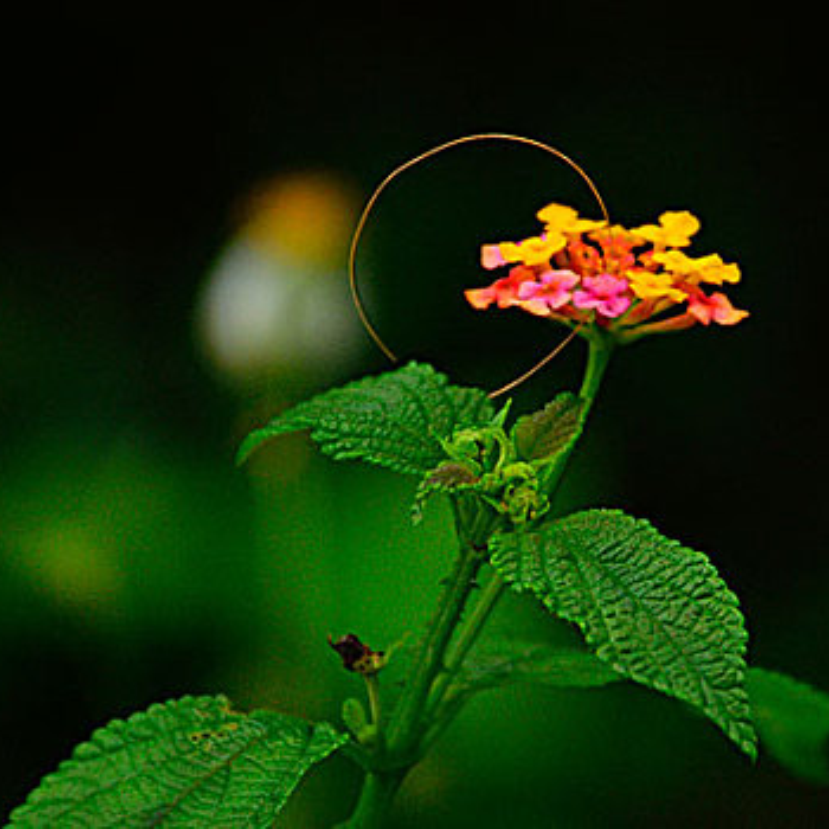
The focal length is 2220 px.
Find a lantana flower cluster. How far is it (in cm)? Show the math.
Pixel: (609, 275)
Edge pixels: (484, 266), (737, 280)
Apparent size = sqrt((737 - 484)**2 + (280 - 266)**2) = 253 px
Real size ~ 2.8 cm
Distance = focal length * real size / apparent size = 2220 * 2.8 / 253 = 24.6 cm
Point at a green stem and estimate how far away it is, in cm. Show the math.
Pixel: (434, 647)
Edge pixels: (396, 754), (474, 522)
Apparent size = sqrt((474 - 396)**2 + (754 - 522)**2) = 245 px
Real size ~ 2.6 cm
Distance = focal length * real size / apparent size = 2220 * 2.6 / 245 = 23.6 cm
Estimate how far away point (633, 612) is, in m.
0.22
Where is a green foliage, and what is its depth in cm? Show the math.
Pixel: (640, 607)
Edge pixels: (538, 529), (754, 730)
Apparent size = sqrt((754 - 538)**2 + (730 - 529)**2) = 295 px
Real size ~ 2.9 cm
Distance = focal length * real size / apparent size = 2220 * 2.9 / 295 = 21.8 cm
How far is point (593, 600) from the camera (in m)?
0.22
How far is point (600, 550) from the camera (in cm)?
22.9
